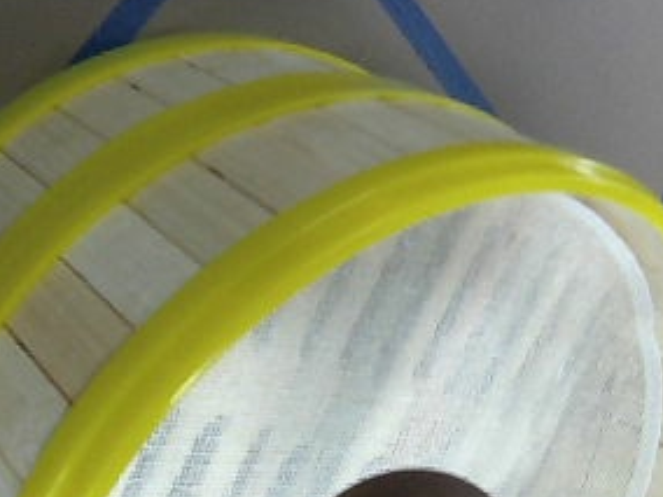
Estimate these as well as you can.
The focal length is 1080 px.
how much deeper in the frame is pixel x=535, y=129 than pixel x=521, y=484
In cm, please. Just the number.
7.6

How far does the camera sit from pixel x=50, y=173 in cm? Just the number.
25.4

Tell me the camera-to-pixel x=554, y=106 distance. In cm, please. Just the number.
40.8

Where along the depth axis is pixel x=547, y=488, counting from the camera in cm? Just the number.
33.6

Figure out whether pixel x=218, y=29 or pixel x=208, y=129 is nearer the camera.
pixel x=208, y=129

